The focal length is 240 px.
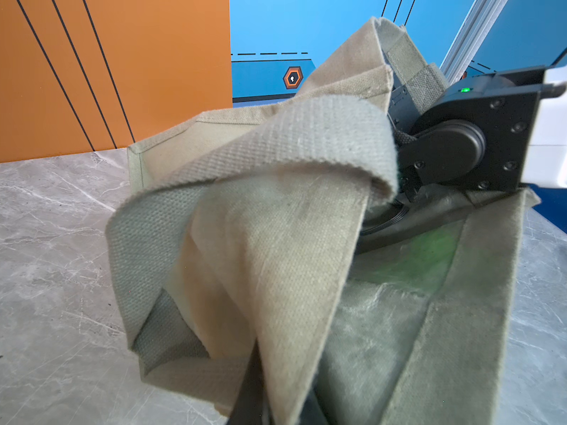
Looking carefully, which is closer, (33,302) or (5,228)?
(33,302)

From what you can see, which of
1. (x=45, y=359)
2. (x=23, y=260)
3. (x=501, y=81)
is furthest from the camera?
(x=23, y=260)

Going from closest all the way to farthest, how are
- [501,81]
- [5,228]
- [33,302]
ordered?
[501,81]
[33,302]
[5,228]

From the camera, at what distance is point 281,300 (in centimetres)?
7.2

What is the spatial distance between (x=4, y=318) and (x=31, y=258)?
0.07 metres

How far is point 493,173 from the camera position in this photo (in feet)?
0.52

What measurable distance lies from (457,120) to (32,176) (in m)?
0.59

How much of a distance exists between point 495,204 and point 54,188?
1.875 ft

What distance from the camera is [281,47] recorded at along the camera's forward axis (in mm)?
457

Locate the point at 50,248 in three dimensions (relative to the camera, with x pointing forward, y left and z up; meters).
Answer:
(0.319, 0.321, -0.046)

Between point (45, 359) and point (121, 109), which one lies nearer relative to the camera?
point (45, 359)

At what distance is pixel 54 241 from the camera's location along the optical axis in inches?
12.81

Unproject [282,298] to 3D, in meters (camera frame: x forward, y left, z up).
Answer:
(0.072, 0.000, -0.024)

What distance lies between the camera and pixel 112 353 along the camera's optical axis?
0.839 ft

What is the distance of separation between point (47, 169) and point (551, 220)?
1.02 meters

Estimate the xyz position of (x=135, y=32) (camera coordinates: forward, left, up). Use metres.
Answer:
(0.354, 0.228, 0.260)

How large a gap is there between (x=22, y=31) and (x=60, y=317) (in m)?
0.36

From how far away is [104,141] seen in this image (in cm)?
44.4

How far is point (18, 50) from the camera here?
1.040 feet

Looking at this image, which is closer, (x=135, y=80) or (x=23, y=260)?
(x=23, y=260)

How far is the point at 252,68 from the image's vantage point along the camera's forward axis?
1.518 feet

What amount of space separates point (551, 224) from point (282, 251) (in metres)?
0.68

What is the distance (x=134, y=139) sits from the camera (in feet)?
1.52
